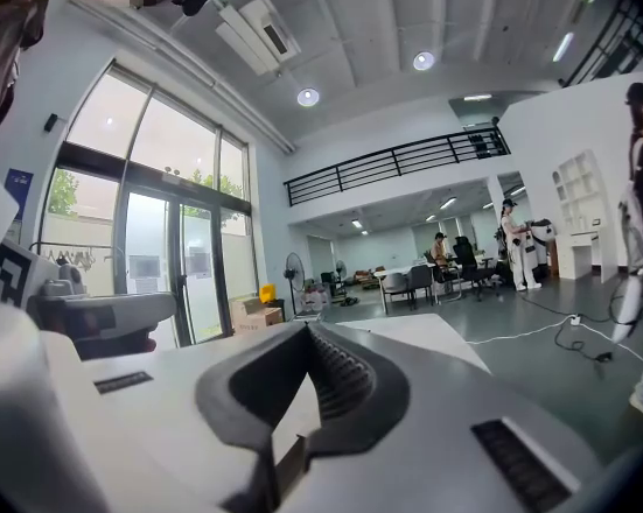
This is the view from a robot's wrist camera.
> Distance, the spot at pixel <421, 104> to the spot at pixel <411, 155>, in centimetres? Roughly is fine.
about 172cm
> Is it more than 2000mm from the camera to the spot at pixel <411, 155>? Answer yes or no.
yes
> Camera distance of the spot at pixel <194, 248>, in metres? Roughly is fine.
about 2.32m
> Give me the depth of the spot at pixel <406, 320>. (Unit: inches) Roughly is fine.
about 37in
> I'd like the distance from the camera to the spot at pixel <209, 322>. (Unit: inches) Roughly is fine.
about 95in
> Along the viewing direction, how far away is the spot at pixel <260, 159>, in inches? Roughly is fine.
about 147in
